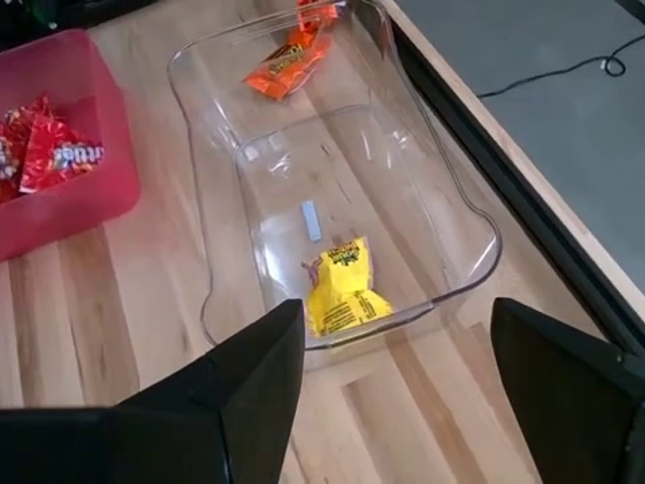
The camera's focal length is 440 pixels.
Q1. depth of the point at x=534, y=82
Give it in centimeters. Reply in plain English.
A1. It's 146.3 centimetres away.

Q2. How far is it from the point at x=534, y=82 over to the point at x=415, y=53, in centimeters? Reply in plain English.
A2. My estimate is 127.5 centimetres.

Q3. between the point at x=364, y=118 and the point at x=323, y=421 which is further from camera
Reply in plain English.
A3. Probably the point at x=364, y=118.

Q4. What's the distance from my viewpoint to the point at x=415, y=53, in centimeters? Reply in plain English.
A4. About 43.1 centimetres from the camera.

